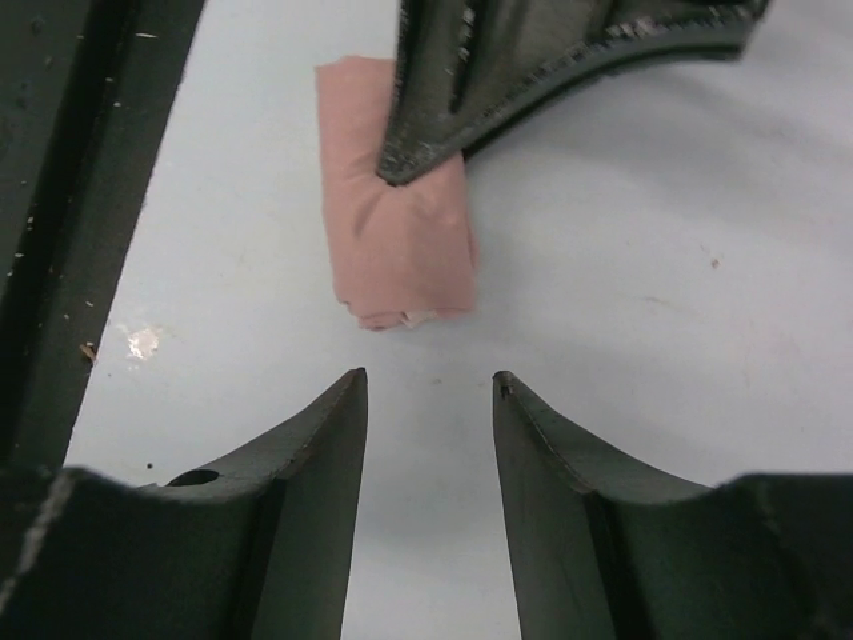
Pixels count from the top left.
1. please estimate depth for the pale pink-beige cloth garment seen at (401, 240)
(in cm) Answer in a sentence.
It's about 18.7 cm away.
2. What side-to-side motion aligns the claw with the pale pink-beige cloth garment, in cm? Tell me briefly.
Probably 1.0 cm to the left.
